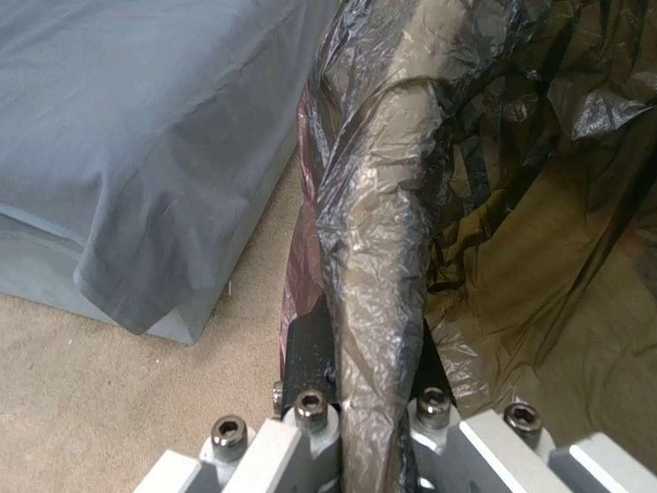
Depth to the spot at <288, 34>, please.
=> Its depth is about 681 millimeters.
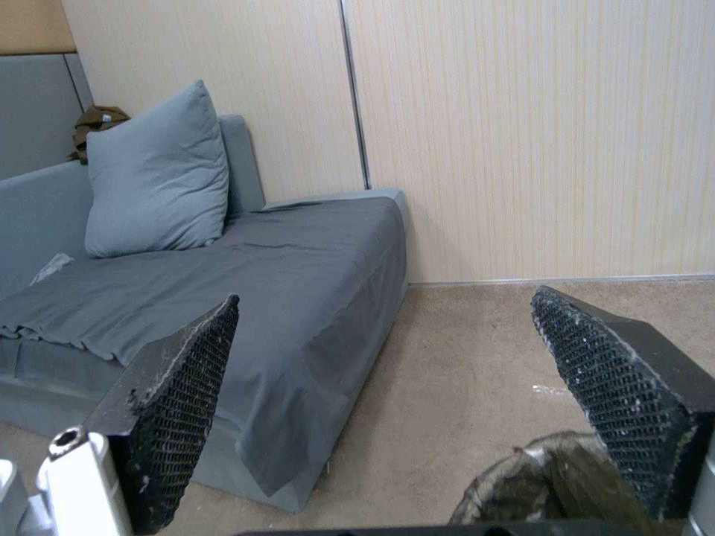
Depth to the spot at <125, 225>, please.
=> Its depth is about 1176 millimeters.
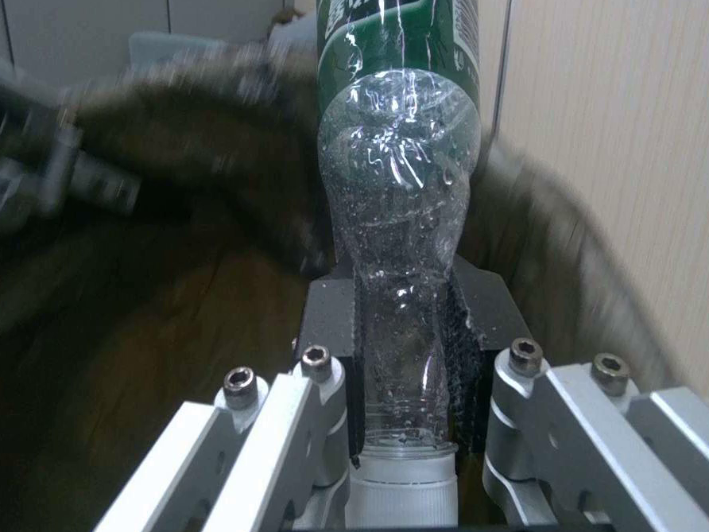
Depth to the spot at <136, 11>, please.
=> Its depth is about 1600 millimeters.
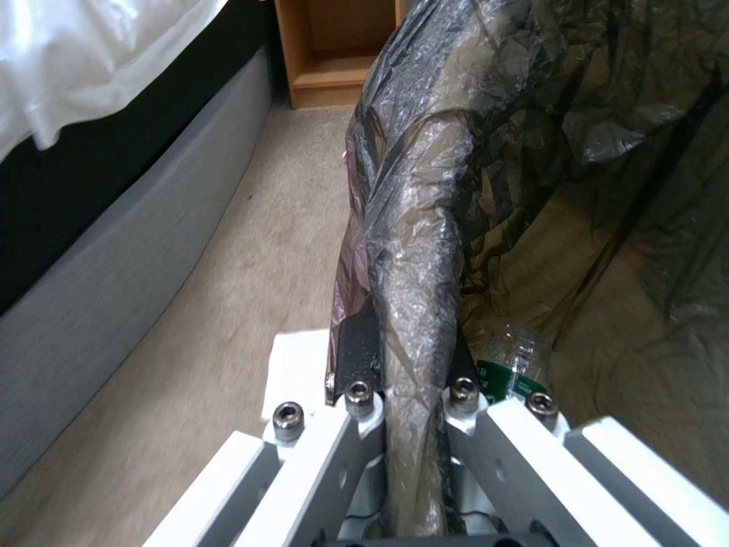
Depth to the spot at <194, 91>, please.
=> Its depth is about 806 millimeters.
